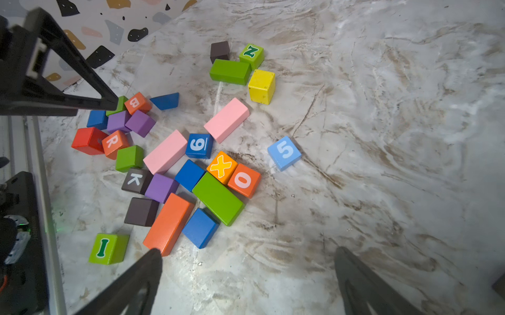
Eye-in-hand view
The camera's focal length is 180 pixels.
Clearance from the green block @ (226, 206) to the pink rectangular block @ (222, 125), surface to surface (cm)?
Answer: 4
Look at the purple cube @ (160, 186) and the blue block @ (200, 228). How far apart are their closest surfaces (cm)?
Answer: 4
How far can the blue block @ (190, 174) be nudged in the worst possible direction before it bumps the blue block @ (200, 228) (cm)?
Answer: 2
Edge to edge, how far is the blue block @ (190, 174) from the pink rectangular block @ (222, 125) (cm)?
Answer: 4
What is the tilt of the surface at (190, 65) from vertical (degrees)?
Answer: 90
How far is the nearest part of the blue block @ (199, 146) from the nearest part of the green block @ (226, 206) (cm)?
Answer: 2
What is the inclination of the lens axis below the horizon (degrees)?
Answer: 67
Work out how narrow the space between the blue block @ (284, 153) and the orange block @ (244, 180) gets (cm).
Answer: 2
